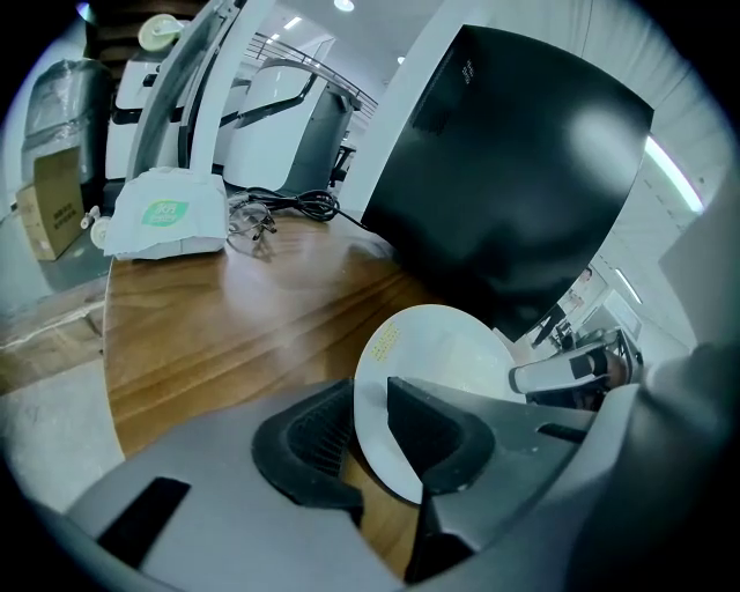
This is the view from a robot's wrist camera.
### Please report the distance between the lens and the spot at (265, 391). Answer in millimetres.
101 mm.

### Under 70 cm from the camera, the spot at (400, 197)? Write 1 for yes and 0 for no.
1

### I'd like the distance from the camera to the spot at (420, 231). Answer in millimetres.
Depth: 274 mm.

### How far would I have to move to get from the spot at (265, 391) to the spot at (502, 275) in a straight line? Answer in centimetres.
That's roughly 30.3 cm.

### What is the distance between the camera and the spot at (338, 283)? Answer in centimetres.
I'd estimate 21.3 cm.

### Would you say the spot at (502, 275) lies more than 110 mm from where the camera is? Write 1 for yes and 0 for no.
1

